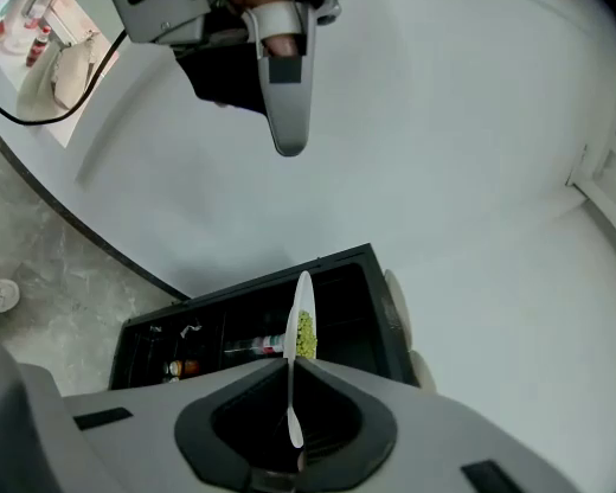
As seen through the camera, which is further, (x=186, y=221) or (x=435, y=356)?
(x=186, y=221)

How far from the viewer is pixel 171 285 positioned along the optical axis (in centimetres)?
80.1

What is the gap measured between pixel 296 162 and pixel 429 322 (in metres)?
0.683

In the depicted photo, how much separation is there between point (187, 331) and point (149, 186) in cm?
50.8

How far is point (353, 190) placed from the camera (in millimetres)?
584

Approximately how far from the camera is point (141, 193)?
0.472 m

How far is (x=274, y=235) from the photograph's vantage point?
2.235 ft

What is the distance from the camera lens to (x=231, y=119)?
0.400 metres

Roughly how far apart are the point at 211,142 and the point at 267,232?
0.355 m

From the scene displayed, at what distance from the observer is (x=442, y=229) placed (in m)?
0.727

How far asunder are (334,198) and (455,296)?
1.879 feet

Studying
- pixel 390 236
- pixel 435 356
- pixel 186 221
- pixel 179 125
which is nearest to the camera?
pixel 179 125

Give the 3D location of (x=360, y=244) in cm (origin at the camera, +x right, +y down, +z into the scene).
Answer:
(22.5, -1.0, 76.0)

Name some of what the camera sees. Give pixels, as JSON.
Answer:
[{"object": "round white plate", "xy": [300, 308]}]

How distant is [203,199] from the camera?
538 millimetres

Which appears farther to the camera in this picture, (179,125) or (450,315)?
(450,315)

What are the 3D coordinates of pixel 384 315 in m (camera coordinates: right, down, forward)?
(0.122, 0.106, 0.260)

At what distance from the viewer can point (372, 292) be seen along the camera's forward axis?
0.291 m
